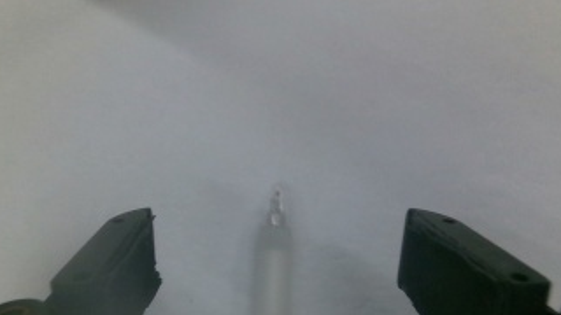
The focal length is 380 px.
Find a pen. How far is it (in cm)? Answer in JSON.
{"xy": [272, 249], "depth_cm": 13.3}
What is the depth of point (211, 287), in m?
0.130
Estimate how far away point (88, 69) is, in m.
0.162
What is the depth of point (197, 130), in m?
0.149
